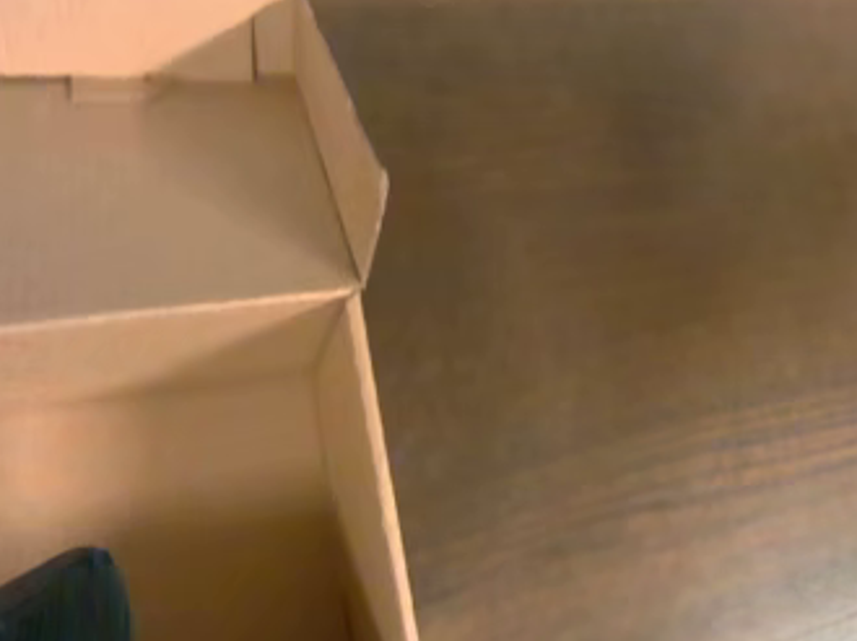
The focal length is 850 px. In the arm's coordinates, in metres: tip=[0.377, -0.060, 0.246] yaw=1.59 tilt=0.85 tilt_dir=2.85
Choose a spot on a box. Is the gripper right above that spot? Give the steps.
Box: pixel (53, 175)
Where the gripper would land: (326, 584)
Offset right in the picture ≈ -0.106 m
Offset up in the picture ≈ 0.126 m
Picture right, in the arm's axes = (cos(yaw), sin(yaw)) = (cos(1.59), sin(1.59)) = (-0.019, 1.000)
Picture up, in the arm's axes = (-sin(yaw), cos(yaw)) = (-1.000, -0.019)
Move = offset right · picture right + offset up · picture up = -0.106 · (-0.019, 1.000) + 0.126 · (-1.000, -0.019) = (-0.124, -0.108) m
Target = tip + move = (0.377, -0.060) + (-0.124, -0.108) = (0.253, -0.168) m
Length of the move = √((-0.124)² + (-0.108)²) = 0.164 m
Lined up (within 0.02 m)? 0.164 ≥ 0.02, so no
